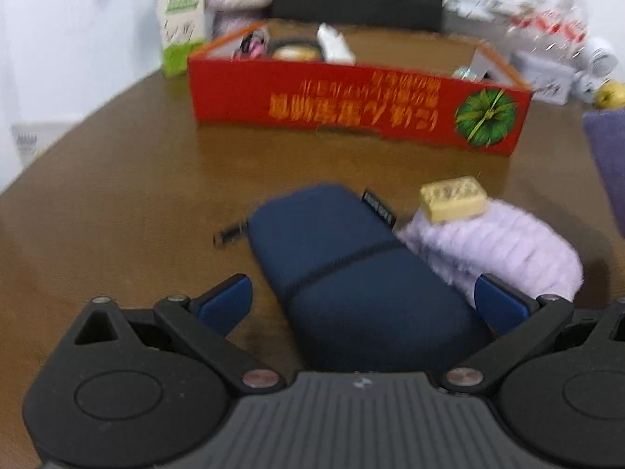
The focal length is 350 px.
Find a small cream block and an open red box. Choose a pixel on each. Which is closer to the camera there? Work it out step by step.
Small cream block: pixel (454, 199), depth: about 17.3 cm
Open red box: pixel (356, 103), depth: about 30.2 cm
Comparison: 17.3 < 30.2
Closer to the camera: small cream block
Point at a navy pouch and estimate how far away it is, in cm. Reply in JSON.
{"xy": [347, 263], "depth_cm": 14.9}
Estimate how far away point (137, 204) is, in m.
0.216
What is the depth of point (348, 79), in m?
0.288
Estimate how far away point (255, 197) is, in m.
0.236
